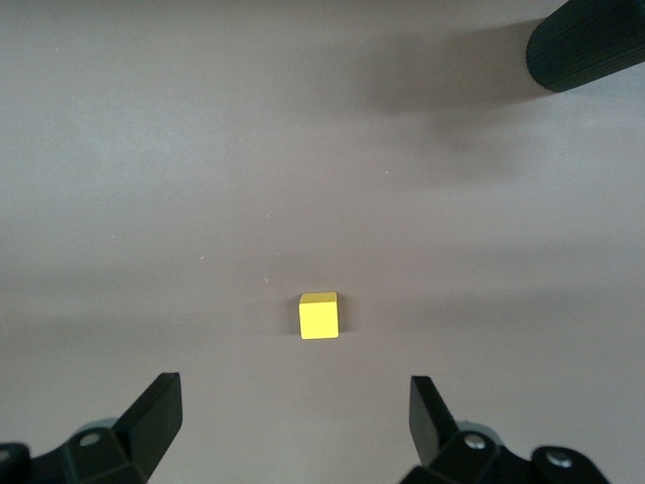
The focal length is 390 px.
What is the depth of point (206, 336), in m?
0.571
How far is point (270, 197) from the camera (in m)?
0.535
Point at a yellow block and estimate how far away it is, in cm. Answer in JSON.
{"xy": [318, 316], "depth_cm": 50.3}
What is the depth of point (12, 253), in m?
0.558
